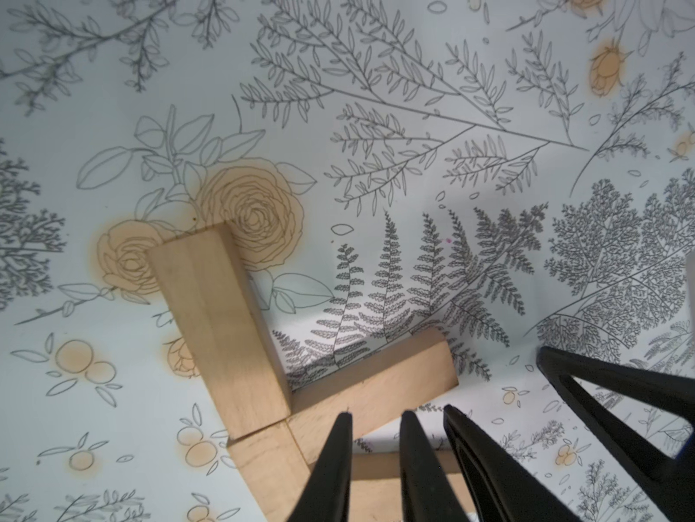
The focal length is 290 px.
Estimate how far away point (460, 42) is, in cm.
12.0
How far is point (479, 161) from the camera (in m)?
0.132
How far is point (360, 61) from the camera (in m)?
0.112
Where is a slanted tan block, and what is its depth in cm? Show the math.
Position in the image: (198, 265)
Opposite edges: (186, 237), (260, 428)
Apparent size = √((260 − 186)² + (428 − 237)²) = 205 px
Real size ≈ 7.4 cm
Distance from the camera = focal length × real size ÷ apparent size = 290 × 7.4 ÷ 205 = 10.5 cm
